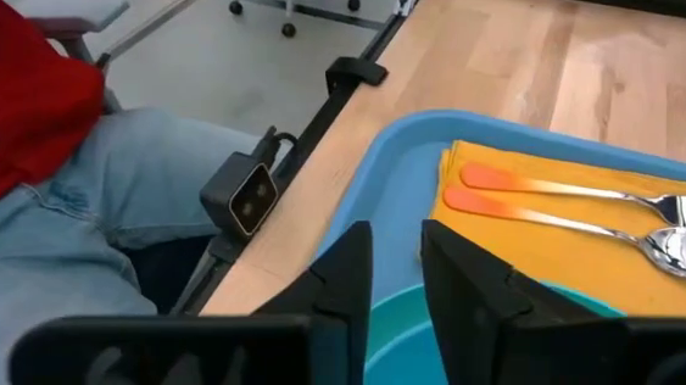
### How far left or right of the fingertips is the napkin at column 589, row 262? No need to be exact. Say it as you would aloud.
one hundred forty-seven millimetres to the right

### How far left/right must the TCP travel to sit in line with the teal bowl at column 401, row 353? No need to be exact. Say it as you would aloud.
sixteen millimetres to the right

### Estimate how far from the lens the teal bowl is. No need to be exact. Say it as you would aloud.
two hundred thirty-three millimetres

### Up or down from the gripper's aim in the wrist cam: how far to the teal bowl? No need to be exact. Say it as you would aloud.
one hundred thirty millimetres down

